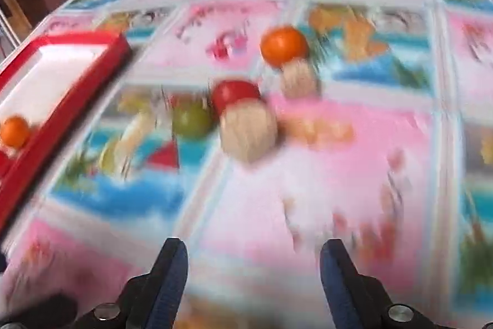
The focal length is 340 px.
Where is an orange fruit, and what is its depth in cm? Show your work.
Position in the image: (284, 43)
Edge pixels: (261, 54), (304, 37)
Span in pixels = √((304 - 261)² + (54 - 37)²) = 46 px
Real span ≈ 3.5 cm
Depth = focal length × real span / span in pixels = 340 × 3.5 / 46 = 25.9 cm
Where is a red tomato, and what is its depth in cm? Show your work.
Position in the image: (225, 93)
Edge pixels: (211, 103), (255, 83)
Span in pixels = √((255 - 211)² + (103 - 83)²) = 48 px
Real span ≈ 3.2 cm
Depth = focal length × real span / span in pixels = 340 × 3.2 / 48 = 22.7 cm
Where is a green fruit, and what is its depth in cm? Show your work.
Position in the image: (191, 119)
Edge pixels: (191, 102), (193, 139)
Span in pixels = √((193 - 191)² + (139 - 102)²) = 37 px
Real span ≈ 2.5 cm
Depth = focal length × real span / span in pixels = 340 × 2.5 / 37 = 23.0 cm
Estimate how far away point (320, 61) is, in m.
0.262
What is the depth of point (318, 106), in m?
0.232
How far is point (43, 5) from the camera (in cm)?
177.7
